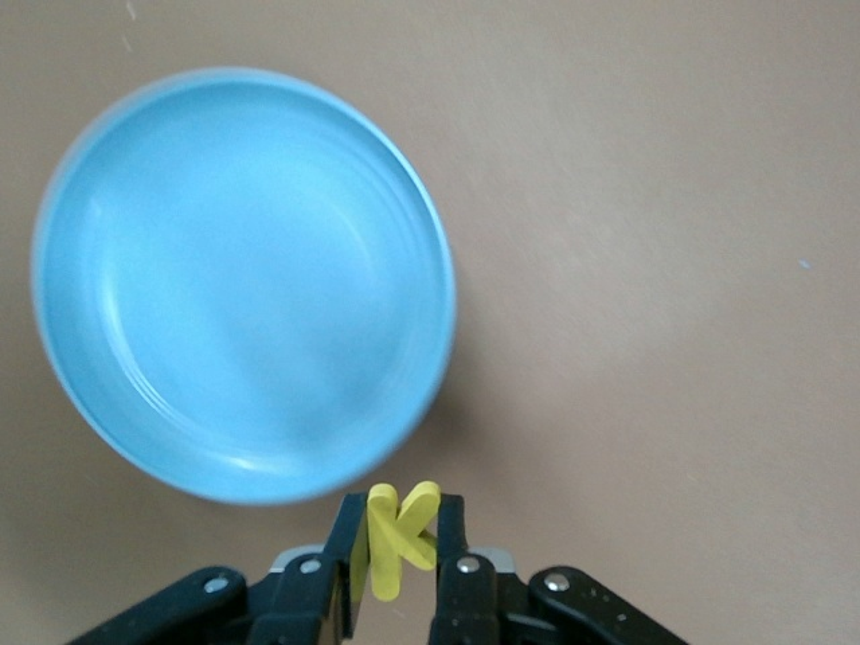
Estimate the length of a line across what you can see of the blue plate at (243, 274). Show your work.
Physical span ≈ 19.5 cm
Edge pixels: (61, 378), (427, 195)
Span in pixels = sqrt((427 - 61)^2 + (378 - 195)^2) = 409 px
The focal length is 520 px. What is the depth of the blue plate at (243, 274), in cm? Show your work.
Depth = focal length * physical span / span in pixels = 520 * 19.5 / 409 = 24.8 cm
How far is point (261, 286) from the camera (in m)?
0.258
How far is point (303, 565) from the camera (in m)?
0.117
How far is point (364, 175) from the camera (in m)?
0.245
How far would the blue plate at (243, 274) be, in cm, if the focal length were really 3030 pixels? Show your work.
Depth = focal length * physical span / span in pixels = 3030 * 19.5 / 409 = 144.5 cm
